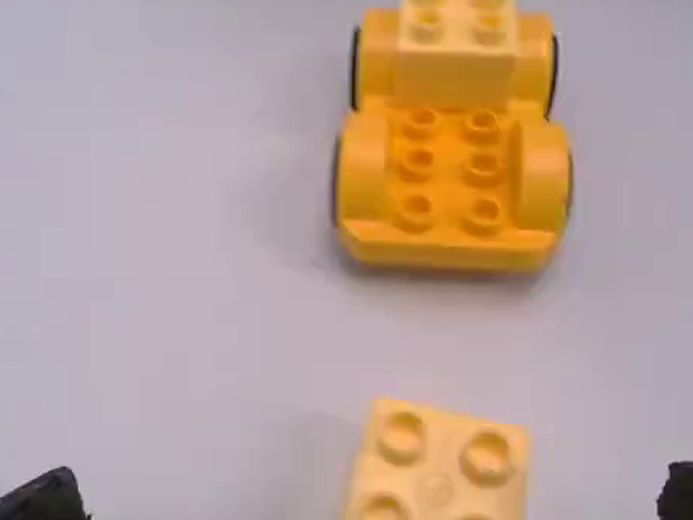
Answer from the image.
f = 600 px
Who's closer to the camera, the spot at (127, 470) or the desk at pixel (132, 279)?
the spot at (127, 470)
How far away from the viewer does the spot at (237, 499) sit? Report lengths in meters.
0.130 m
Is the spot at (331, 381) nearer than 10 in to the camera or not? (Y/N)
Y
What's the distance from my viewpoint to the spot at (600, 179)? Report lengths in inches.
7.1 in
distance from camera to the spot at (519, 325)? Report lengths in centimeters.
15.1 cm
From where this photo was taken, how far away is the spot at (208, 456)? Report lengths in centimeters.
13.6 cm
